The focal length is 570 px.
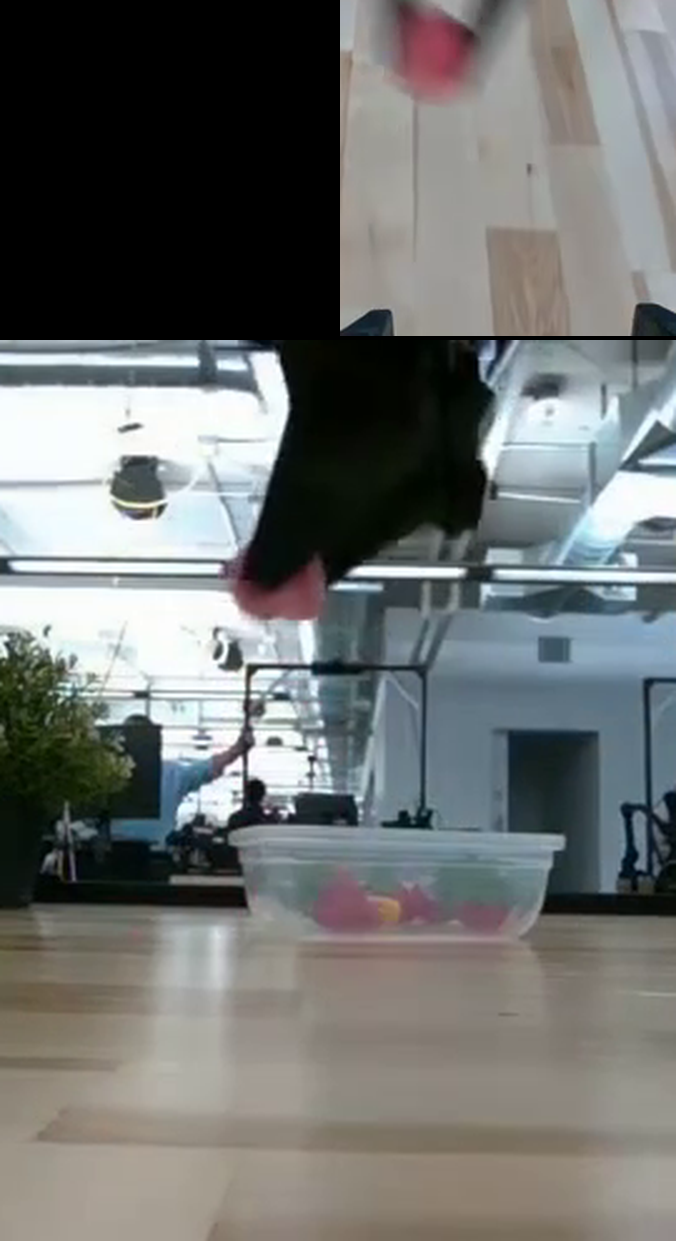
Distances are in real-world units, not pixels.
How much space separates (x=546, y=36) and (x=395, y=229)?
233 mm

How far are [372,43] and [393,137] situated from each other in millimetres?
94

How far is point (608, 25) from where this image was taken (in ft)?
1.701

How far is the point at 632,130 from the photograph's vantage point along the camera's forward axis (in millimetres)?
442

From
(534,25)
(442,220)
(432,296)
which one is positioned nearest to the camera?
(432,296)

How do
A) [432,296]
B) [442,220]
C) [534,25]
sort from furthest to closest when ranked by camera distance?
[534,25] > [442,220] > [432,296]

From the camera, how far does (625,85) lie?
0.474 m

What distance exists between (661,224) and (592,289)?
3.08 inches

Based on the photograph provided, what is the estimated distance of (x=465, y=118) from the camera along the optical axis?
1.331 feet

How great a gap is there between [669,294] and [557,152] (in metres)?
0.123

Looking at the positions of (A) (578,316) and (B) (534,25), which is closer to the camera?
(A) (578,316)

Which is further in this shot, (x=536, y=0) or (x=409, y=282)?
(x=536, y=0)

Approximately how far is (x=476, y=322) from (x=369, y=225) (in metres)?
0.086

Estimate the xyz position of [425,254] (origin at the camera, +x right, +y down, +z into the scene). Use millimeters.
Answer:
(-49, 51, 329)

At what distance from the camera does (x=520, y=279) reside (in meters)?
0.336

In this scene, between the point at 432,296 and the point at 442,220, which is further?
the point at 442,220

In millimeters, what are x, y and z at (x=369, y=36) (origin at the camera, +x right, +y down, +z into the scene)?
(-106, -99, 434)

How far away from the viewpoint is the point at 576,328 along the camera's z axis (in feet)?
1.066

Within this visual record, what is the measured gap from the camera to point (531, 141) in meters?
0.408

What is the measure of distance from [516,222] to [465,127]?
0.268 ft

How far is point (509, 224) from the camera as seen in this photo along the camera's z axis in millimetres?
359

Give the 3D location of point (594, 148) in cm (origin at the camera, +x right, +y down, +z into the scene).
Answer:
(6.1, -1.3, 42.0)

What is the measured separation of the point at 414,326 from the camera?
11.76 inches
